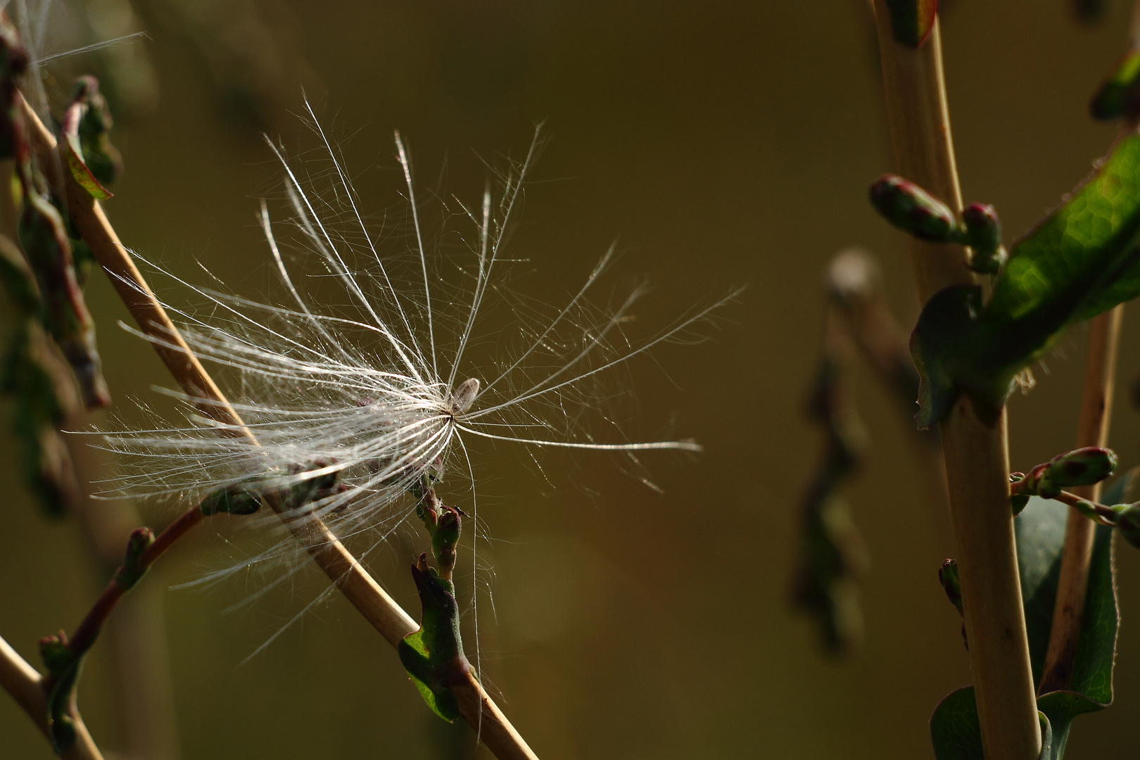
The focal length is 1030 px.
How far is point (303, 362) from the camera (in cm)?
8.0
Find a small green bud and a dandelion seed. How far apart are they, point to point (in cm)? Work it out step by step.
Small green bud: pixel (62, 293), depth ≈ 5.6 cm
Dandelion seed: pixel (383, 359), depth ≈ 8.3 cm
Offset in the image plane ≈ 1.3 cm
Depth offset = 8.3 - 5.6 = 2.7 cm
Straight-line distance = √(offset in the image plane² + depth offset²) = √(1.3² + 2.7²) = 3.0 cm
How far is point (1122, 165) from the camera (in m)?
0.05
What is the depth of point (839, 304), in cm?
10.5
